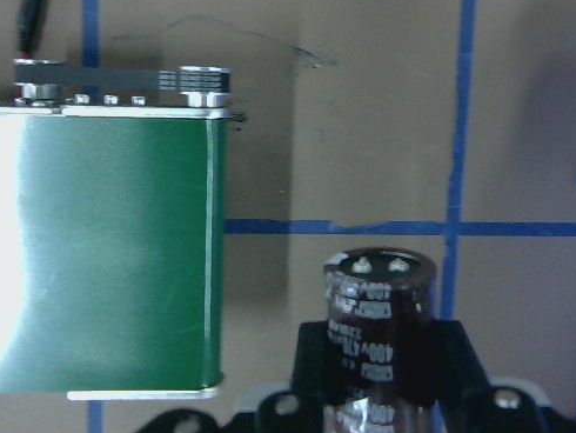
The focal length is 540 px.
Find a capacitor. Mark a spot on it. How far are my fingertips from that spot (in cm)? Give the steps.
Where the fingertips would meet: at (380, 354), depth ≈ 16.0 cm
Capacitor: at (379, 287), depth ≈ 13.1 cm
Forward = object depth - fingertip depth = 13.1 - 16.0 = -2.9 cm
Right of the fingertips ≈ -0.2 cm
Down from the fingertips ≈ -2.7 cm
Total distance = √(forward² + right² + down²) = √((-2.9)² + (-0.2)² + (-2.7)²) = 4.0 cm
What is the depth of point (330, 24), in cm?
34.6
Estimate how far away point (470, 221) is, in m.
0.373
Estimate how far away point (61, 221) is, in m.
0.282
